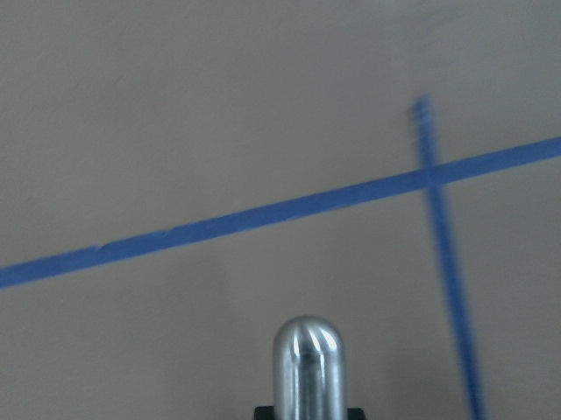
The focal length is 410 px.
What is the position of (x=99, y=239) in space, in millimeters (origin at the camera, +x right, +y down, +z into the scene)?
(-89, 13, 201)

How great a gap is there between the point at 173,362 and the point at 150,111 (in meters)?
0.125

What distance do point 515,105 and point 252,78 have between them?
0.445 ft

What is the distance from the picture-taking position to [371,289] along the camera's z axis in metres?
0.205

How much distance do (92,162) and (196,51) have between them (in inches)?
2.99

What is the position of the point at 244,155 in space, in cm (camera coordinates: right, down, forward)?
(-1.8, -2.9, 20.4)

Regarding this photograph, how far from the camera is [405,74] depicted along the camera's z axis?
0.682 feet

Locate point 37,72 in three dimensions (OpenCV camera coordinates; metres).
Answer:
(-0.121, -0.070, 0.202)

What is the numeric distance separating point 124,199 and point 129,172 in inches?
0.54

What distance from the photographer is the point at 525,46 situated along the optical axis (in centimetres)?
21.0

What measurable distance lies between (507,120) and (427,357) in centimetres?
12.8

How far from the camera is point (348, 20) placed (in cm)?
20.7

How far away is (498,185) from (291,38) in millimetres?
129

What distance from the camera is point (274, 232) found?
20.4cm

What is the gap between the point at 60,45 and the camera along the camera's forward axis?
0.664 ft

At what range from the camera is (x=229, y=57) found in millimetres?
205

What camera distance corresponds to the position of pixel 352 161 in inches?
8.11

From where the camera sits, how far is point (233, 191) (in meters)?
0.204
